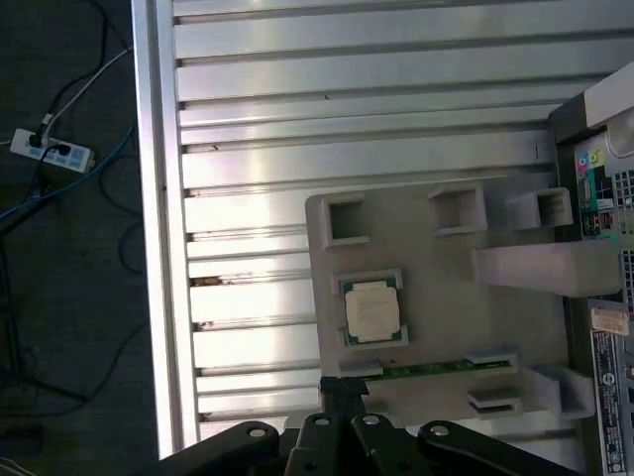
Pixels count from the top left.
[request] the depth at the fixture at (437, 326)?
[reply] 34 cm.
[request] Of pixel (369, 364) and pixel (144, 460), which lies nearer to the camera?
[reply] Pixel (369, 364).
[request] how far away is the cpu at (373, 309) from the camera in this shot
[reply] 32 cm.
